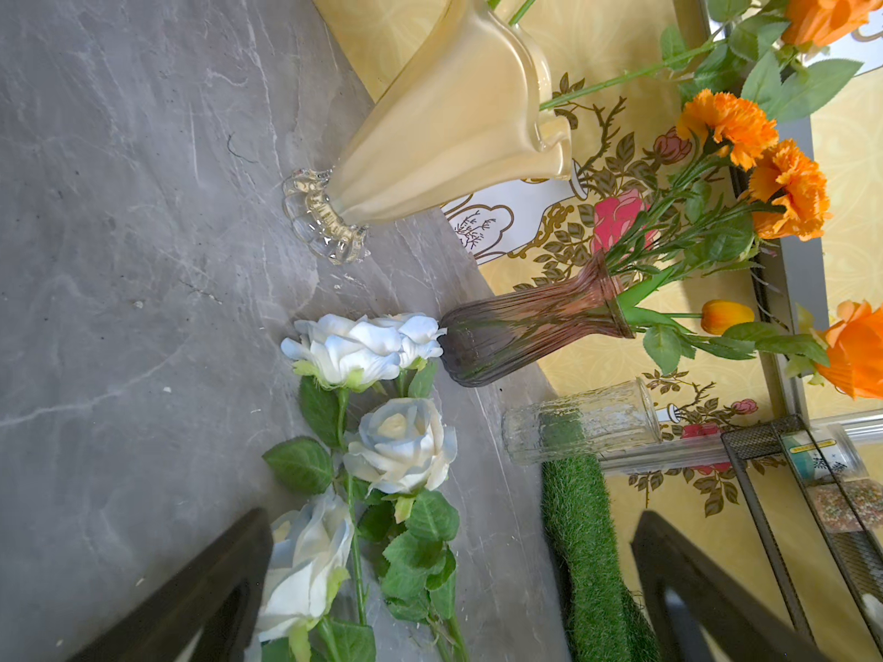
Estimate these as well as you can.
If the green stem at (706,47) were moved to the opposite side of the gripper, would it then be to the left of the gripper from the camera's view? Return JSON. -> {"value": "yes"}
Which way, right or left in the camera's view, would the green stem at (706,47) move if kicked on the side turned toward the orange rose at (872,352)? Return JSON. -> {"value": "left"}
Would the orange rose at (872,352) appear on the left or right if this photo were shown mirrored? Return JSON. -> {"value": "left"}
Bucketing x into two bins where bin 0 is the left half, which does the orange-yellow tulip at (721,313) fall in, column 0 or column 1? Return JSON. -> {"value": "column 1"}
Would turning the camera right swing it toward or away from the orange-yellow tulip at (721,313)? Return JSON. -> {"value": "toward"}
